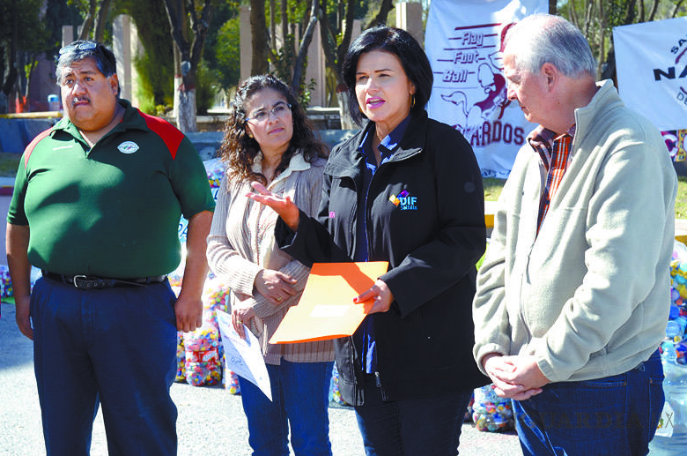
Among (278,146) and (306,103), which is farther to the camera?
(306,103)

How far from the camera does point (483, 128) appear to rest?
9662mm

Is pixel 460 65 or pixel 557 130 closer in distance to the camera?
pixel 557 130

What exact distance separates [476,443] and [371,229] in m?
2.00

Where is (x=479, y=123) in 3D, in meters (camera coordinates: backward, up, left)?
(-9.64, 1.28, -1.66)

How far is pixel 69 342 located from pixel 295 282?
911 mm

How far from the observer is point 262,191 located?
2705 mm

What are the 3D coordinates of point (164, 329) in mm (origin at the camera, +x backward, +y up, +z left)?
(-3136, -403, 712)

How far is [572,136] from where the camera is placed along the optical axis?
6.66 feet

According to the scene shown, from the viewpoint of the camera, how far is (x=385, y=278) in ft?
7.89

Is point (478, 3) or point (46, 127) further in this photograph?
point (46, 127)

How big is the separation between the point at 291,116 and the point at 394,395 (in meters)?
1.23

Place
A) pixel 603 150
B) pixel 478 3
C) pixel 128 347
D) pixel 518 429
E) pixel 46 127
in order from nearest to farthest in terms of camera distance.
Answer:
pixel 603 150 < pixel 518 429 < pixel 128 347 < pixel 478 3 < pixel 46 127

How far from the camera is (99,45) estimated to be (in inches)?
126

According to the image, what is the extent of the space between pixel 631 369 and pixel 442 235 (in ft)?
2.33

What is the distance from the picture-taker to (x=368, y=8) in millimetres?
46028

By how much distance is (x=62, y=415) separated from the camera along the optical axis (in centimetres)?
307

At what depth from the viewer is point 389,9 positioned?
1475 centimetres

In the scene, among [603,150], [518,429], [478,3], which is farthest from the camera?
[478,3]

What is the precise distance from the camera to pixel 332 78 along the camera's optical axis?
23.6 m

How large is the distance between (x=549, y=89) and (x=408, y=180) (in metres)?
0.63

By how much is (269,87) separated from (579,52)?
1481mm

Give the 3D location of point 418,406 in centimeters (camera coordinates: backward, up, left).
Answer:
(-250, -56, -24)
